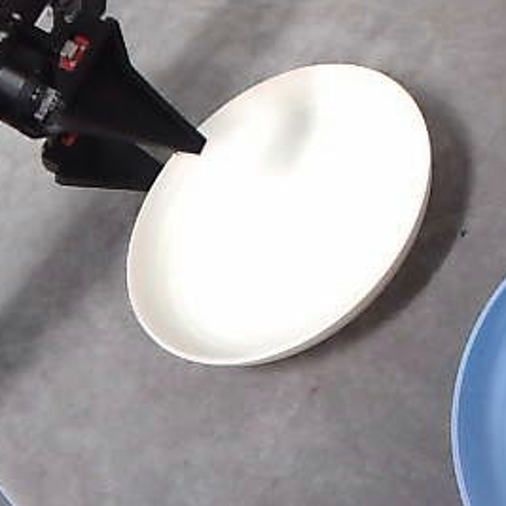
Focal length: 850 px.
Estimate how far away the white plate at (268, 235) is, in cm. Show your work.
Physical span ≈ 18.9 cm
Edges: (158, 341), (406, 93)
Span in the image = √((406 - 158)² + (341 - 93)²) = 351 px
Depth = focal length · physical span / span in the image = 850 · 18.9 / 351 = 45.8 cm
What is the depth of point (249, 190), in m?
0.517
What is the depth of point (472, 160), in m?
0.448
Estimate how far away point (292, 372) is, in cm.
43.7
